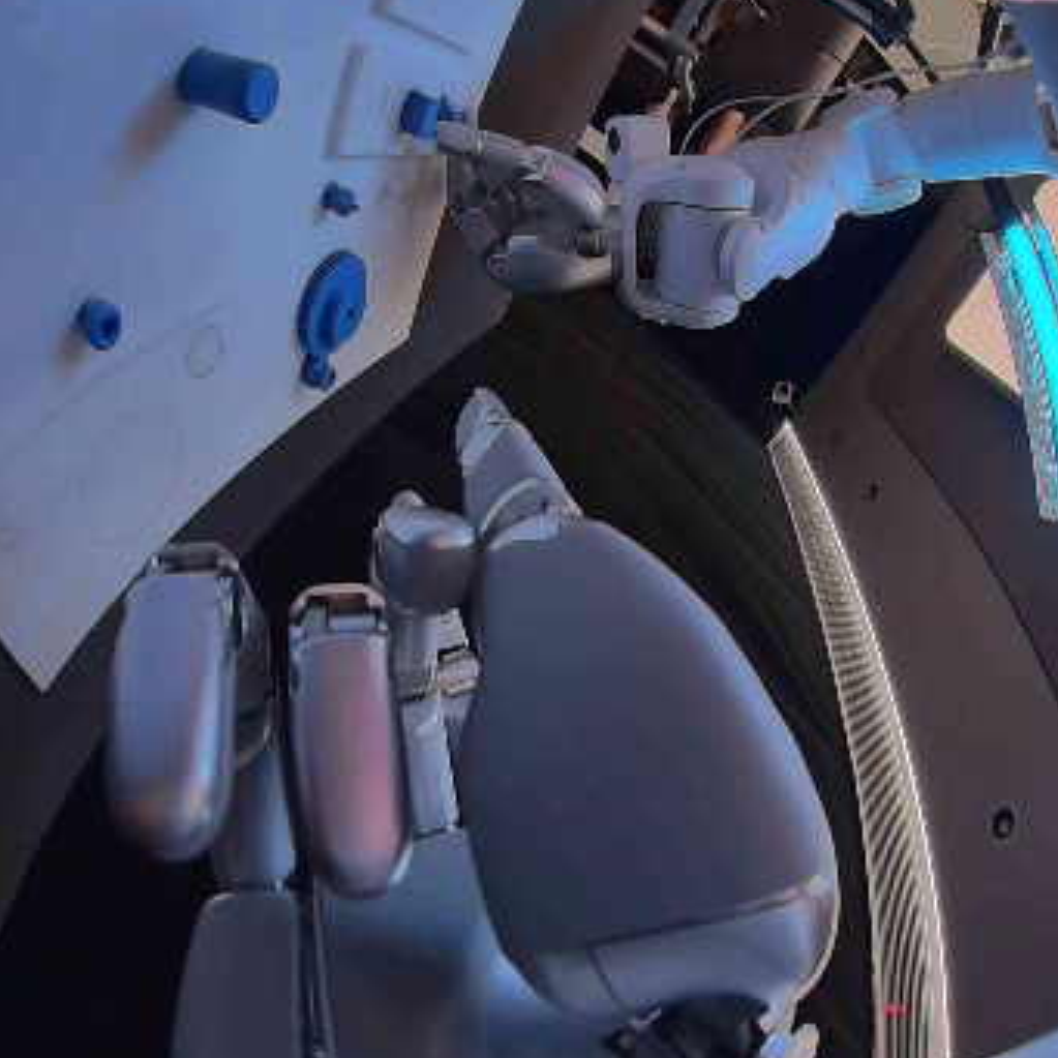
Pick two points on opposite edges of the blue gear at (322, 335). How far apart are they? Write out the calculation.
Physical span ≈ 7.7 cm
Edge pixels: (307, 382), (350, 253)
Span in pixels = √((350 - 307)² + (382 - 253)²) = 136 px
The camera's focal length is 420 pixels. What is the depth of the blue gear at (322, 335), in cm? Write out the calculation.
Depth = focal length · physical span / span in pixels = 420 · 7.7 / 136 = 23.8 cm
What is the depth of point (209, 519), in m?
0.231
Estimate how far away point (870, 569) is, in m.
1.957
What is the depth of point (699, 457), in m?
2.003
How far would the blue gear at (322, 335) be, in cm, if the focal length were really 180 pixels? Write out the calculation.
Depth = focal length · physical span / span in pixels = 180 · 7.7 / 136 = 10.2 cm
